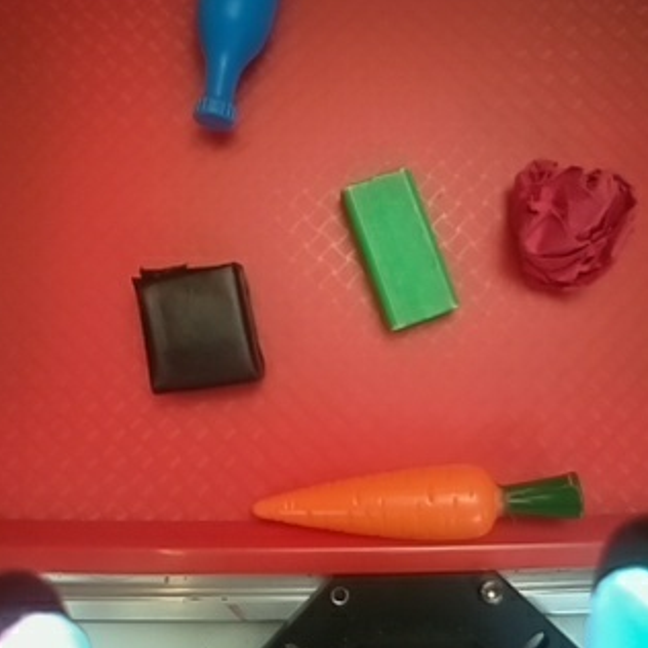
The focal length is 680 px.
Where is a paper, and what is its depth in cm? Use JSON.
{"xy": [569, 224], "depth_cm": 27.3}
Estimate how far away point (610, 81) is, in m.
0.30
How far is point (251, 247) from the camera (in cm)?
29.2
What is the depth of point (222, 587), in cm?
28.5
